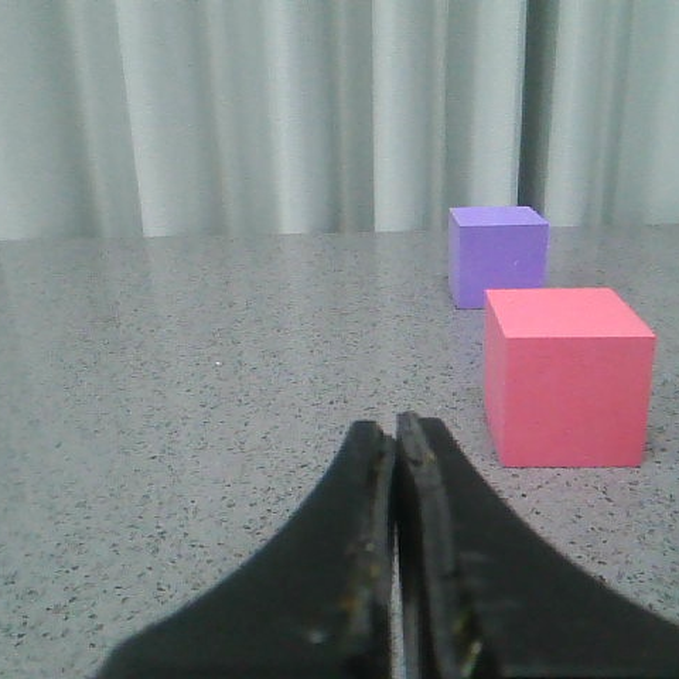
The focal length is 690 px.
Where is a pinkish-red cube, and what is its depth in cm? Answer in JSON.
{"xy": [569, 350], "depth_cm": 27.7}
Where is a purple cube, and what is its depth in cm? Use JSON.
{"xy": [497, 244], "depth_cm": 46.6}
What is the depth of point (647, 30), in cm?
66.2
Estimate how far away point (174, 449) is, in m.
0.314
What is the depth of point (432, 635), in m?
0.073
